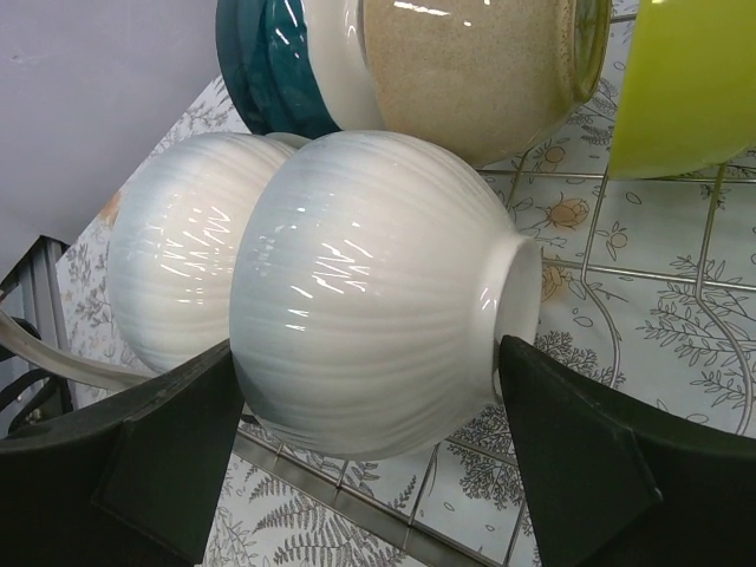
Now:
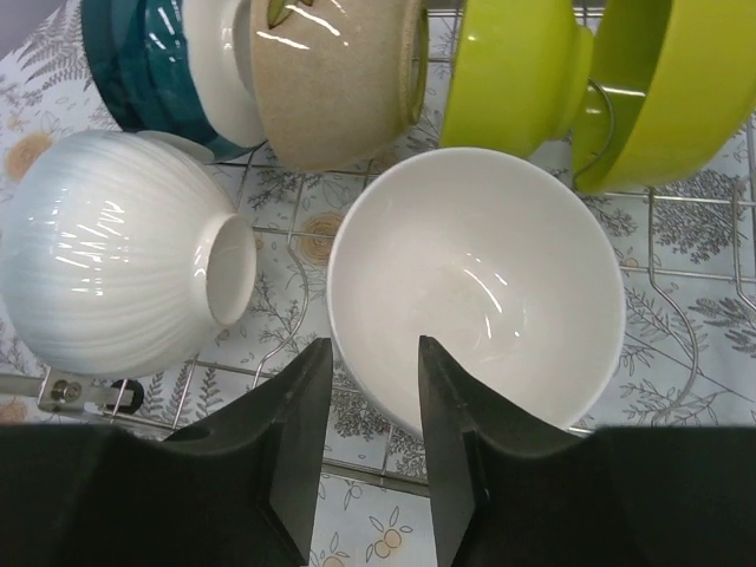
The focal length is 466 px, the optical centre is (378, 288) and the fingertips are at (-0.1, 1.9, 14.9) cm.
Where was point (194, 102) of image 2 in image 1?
[316, 97]
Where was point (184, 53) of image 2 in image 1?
[305, 43]
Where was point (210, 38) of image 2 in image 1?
[332, 22]
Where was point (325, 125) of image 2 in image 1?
[454, 109]
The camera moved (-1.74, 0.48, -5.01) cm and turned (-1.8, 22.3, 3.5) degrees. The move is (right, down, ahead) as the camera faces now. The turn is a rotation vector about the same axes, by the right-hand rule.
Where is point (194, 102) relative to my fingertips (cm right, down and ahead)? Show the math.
In image 1: (316, 97)
Lens distortion: small
With the camera's turn undone = (316, 97) rotated by (1.8, -22.3, -3.5) degrees = (93, 60)
Shift in x = 93 - 194 = -101 px
Pixels from centre = 93 - 378 = -285 px
Depth = (focal length × move right - pixels from centre × move ahead) / shift = (466 × (-1.74) - (-285) × (-5.01)) / (-101) = (-810.84 - 1427.85) / (-101) = -2238.69 / (-101) = 22.2 cm
Right of the camera ≈ -8.9 cm
Down from the camera ≈ -9.0 cm
Offset = (right, down, depth) - fingertips = (-8.9, -9.0, 22.2) - (-0.1, 1.9, 14.9) = (-8.8, -10.9, 7.3) cm
Between the fingers? no
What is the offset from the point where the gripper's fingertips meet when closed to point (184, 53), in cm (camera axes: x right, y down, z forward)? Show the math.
In image 1: (305, 43)
Lens distortion: small
With the camera's turn undone = (305, 43) rotated by (1.8, -22.3, -3.5) degrees = (72, -7)
Shift in x = 72 - 184 = -112 px
Pixels from centre = 72 - 378 = -306 px
Depth = (focal length × move right - pixels from centre × move ahead) / shift = (466 × (-1.74) - (-306) × (-5.01)) / (-112) = (-810.84 - 1533.06) / (-112) = -2343.9 / (-112) = 20.9 cm
Right of the camera ≈ -8.8 cm
Down from the camera ≈ -10.7 cm
Offset = (right, down, depth) - fingertips = (-8.8, -10.7, 20.9) - (-0.1, 1.9, 14.9) = (-8.7, -12.6, 6.0) cm
Between the fingers? no
